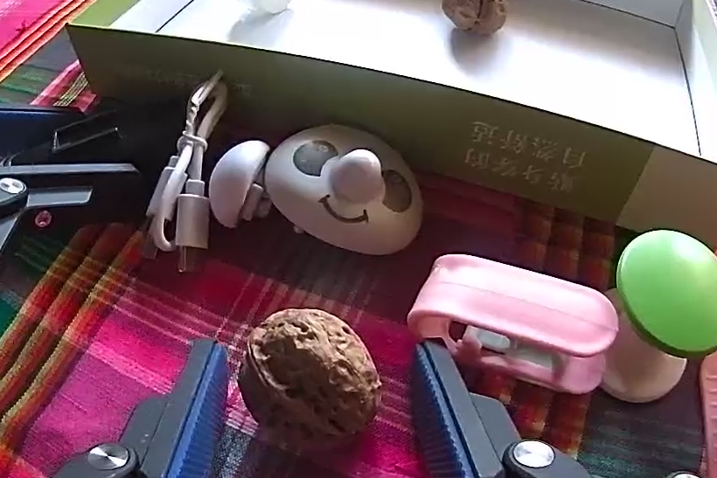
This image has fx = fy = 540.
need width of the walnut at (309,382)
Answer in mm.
27 millimeters, roughly.

